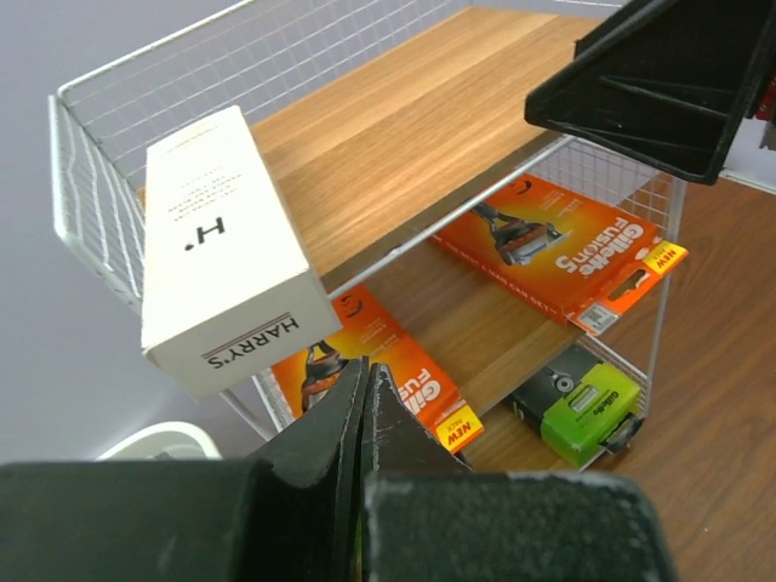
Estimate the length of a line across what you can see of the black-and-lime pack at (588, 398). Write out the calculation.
Physical size ≈ 10.7 cm
Endpoints: (546, 441), (618, 369)
Size in the image = √((618 − 546)² + (441 − 369)²) = 102 px
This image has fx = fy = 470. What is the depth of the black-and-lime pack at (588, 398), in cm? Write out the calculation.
Depth = focal length × physical size ÷ size in the image = 470 × 10.7 ÷ 102 = 49.3 cm
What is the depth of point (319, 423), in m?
0.093
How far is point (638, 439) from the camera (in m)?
0.510
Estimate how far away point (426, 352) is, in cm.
35.8
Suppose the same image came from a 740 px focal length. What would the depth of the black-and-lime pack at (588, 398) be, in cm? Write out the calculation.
Depth = focal length × physical size ÷ size in the image = 740 × 10.7 ÷ 102 = 77.6 cm
